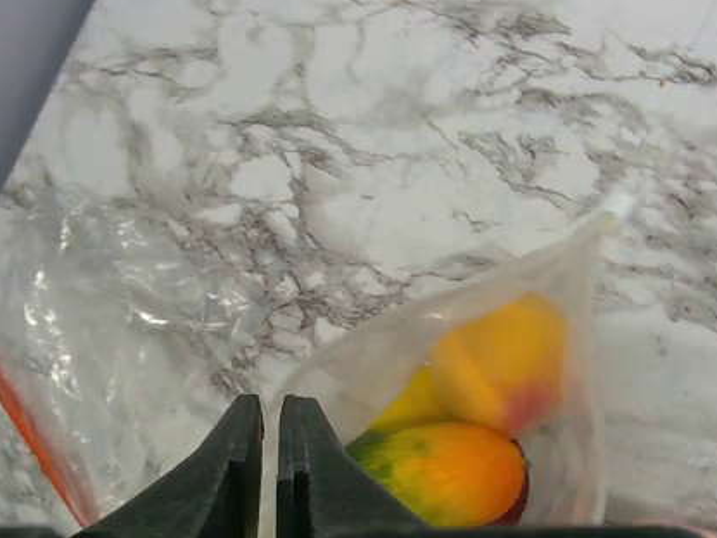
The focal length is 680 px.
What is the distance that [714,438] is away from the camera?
1.325ft

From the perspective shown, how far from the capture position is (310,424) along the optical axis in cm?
11.7

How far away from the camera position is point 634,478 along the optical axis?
0.41 metres

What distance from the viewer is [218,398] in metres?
0.51

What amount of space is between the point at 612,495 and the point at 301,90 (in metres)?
0.37

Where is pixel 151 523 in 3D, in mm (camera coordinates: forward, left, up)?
(75, 24, -29)

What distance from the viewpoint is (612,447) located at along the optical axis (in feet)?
1.38

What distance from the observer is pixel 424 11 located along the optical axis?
53.7cm

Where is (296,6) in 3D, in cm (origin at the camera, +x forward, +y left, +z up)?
(57.7, 5.3, 21.6)

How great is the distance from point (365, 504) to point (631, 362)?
15.08 inches

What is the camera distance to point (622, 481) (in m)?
0.41

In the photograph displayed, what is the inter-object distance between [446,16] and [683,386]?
31.0 cm

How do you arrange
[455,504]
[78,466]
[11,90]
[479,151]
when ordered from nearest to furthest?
[455,504] < [479,151] < [78,466] < [11,90]

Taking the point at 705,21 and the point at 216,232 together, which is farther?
the point at 216,232

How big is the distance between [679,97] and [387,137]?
0.19m

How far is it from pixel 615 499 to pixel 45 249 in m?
0.51

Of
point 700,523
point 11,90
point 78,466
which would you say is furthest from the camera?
point 11,90

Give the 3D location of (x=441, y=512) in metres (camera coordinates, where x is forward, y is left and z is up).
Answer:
(0.294, -0.036, -0.107)

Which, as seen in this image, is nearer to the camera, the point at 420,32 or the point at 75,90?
the point at 420,32

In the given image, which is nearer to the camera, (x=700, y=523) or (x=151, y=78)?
(x=700, y=523)

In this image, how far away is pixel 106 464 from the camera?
530mm

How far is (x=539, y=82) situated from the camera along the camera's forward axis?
0.49 meters

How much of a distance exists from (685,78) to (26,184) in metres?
0.55
